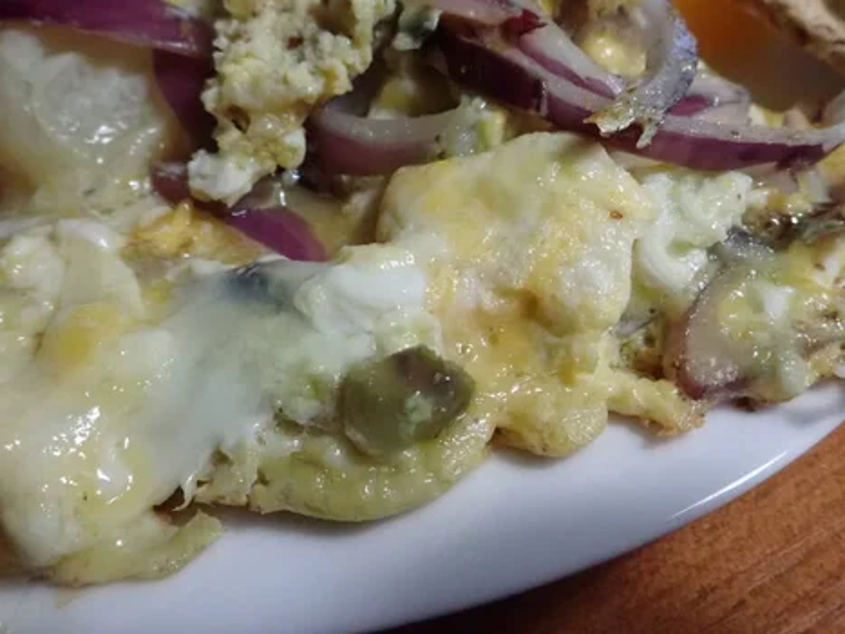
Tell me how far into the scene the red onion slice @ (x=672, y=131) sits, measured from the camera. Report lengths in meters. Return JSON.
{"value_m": 0.228}
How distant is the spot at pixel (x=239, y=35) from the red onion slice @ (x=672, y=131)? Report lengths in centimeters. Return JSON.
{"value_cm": 7.0}
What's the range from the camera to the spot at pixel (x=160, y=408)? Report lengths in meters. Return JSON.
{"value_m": 0.204}
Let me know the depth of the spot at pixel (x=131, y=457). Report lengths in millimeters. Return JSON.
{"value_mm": 202}
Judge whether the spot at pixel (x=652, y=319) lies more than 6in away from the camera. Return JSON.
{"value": true}
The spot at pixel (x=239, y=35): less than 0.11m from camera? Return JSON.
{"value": false}
